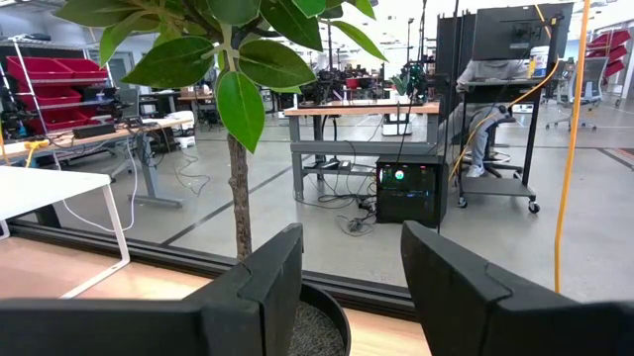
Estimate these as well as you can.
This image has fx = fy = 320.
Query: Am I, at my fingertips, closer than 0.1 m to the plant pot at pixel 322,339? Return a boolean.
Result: False
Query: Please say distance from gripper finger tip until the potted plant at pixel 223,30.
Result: 9.5 cm
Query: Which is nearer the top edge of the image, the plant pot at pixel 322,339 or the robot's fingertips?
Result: The robot's fingertips
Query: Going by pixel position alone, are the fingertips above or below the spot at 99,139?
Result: Below
